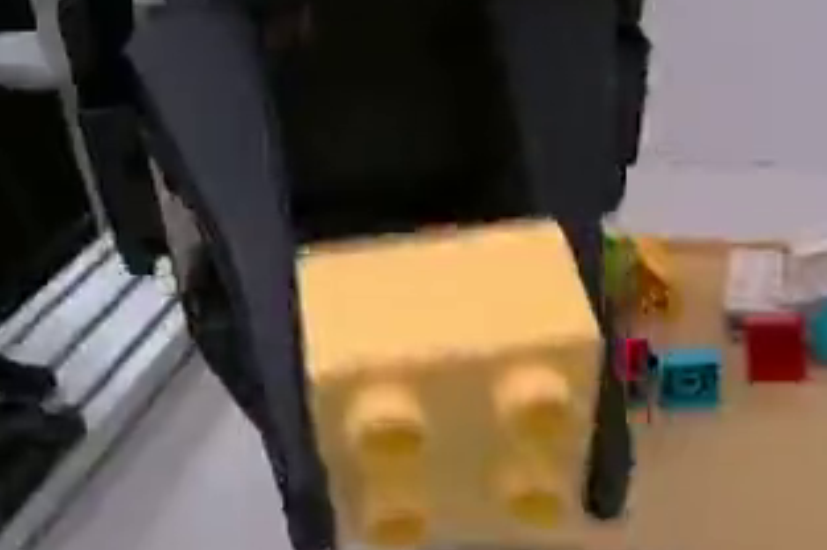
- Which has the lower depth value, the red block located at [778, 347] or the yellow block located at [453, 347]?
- The yellow block
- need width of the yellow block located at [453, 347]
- 32 mm
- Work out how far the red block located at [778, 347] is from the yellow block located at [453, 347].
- 487 mm
